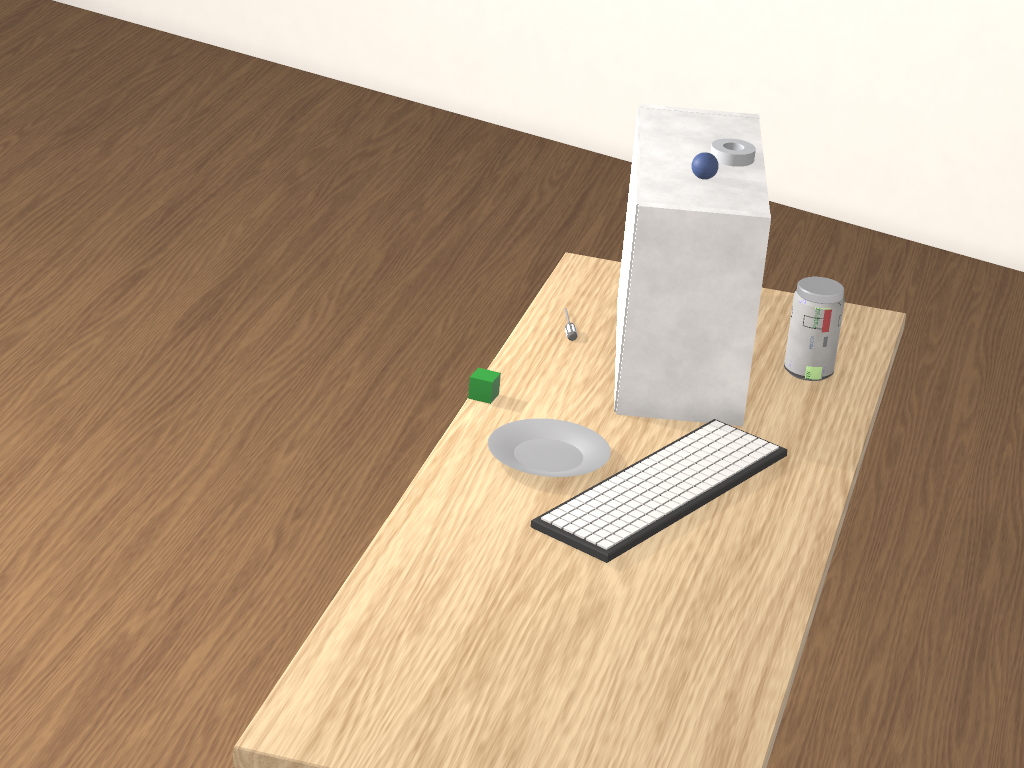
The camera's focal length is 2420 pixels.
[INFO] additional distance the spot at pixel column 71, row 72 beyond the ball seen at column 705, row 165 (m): 3.15
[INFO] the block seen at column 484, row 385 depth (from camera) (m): 3.57
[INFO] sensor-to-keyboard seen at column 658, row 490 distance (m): 3.35
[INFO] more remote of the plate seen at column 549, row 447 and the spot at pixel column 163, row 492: spot at pixel column 163, row 492
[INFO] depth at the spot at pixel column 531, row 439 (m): 3.48
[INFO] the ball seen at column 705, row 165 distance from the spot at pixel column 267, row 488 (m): 1.47
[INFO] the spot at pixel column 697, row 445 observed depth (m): 3.48
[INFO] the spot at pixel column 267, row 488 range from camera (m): 4.67
